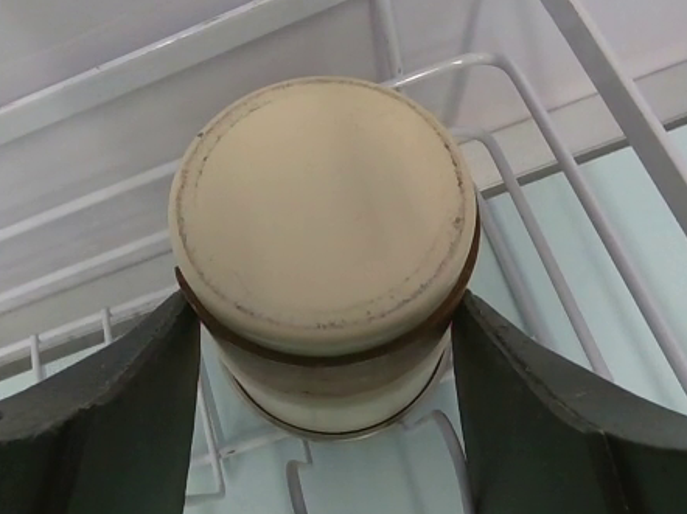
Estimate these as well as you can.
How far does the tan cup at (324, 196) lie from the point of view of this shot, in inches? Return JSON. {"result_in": 4.9}
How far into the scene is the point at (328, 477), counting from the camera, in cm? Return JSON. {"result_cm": 18.9}
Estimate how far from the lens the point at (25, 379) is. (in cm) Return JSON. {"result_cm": 22.1}
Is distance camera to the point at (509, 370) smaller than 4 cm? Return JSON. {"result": false}
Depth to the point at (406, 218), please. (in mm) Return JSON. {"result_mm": 120}
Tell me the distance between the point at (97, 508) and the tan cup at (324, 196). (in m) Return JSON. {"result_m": 0.069}
